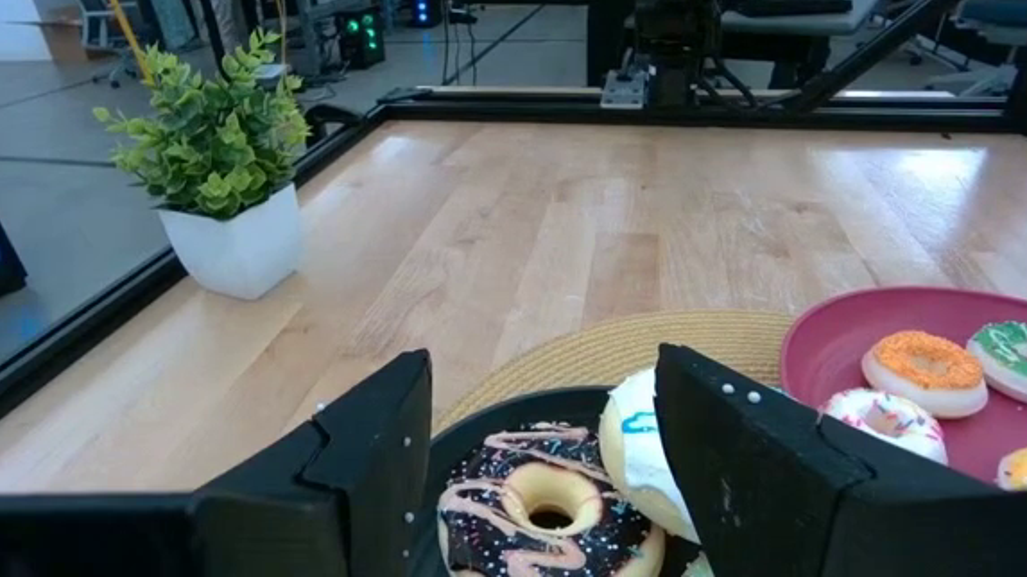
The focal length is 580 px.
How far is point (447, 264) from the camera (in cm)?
44.8
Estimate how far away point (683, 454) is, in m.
0.092
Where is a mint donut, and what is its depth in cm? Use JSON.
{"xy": [1011, 344], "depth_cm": 29.0}
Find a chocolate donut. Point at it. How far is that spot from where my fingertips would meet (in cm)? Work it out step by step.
Where the fingertips would meet: pixel (539, 362), depth ≈ 11.0 cm
Chocolate donut: pixel (538, 516), depth ≈ 22.8 cm
Forward = object depth − fingertip depth = 22.8 − 11.0 = 11.8 cm
Right of the fingertips ≈ 1.1 cm
Down from the fingertips ≈ 8.2 cm
Distance = √(forward² + right² + down²) = √(11.8² + 1.1² + 8.2²) = 14.4 cm
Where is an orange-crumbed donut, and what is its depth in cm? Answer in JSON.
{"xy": [923, 359], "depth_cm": 28.2}
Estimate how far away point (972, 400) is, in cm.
26.9
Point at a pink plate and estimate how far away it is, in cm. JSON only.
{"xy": [857, 318], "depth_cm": 33.0}
